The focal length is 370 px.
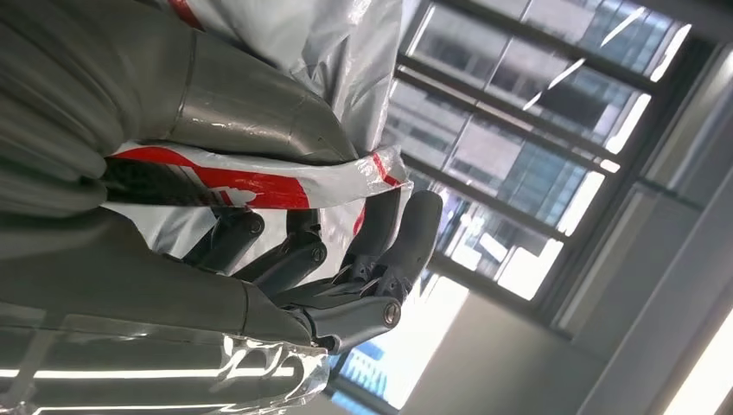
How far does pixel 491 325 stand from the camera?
8.585 feet

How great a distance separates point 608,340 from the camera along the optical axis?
237.7 centimetres

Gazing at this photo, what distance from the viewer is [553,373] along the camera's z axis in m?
2.470

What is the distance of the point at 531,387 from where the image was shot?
2501mm

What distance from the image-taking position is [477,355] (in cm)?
262.0

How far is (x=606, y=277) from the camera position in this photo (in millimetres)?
2442

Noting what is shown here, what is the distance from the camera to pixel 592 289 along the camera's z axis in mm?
2467

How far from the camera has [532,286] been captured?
2630mm
